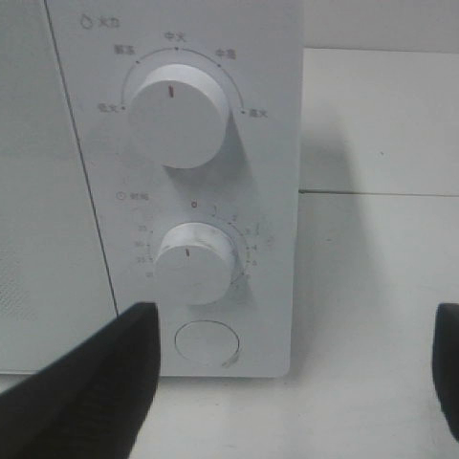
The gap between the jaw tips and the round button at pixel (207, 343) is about 0.164 m.
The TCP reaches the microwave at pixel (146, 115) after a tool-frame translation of 0.056 m left, 0.041 m up and 0.083 m forward.
